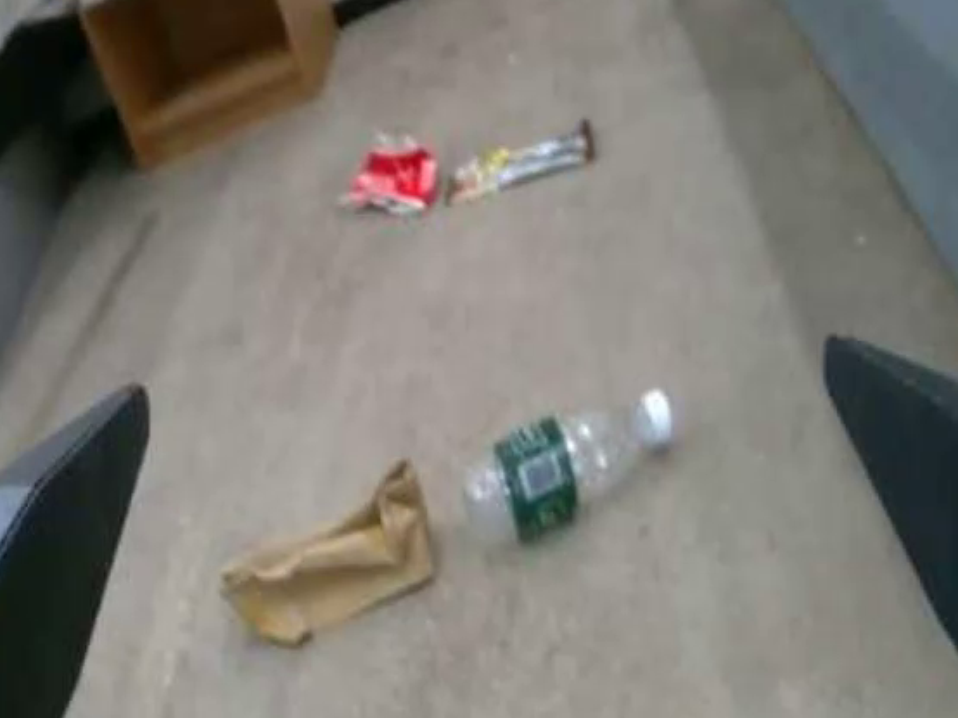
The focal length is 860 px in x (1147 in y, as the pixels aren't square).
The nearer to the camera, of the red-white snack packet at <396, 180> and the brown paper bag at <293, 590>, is the brown paper bag.
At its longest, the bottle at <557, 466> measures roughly 17.7 centimeters.
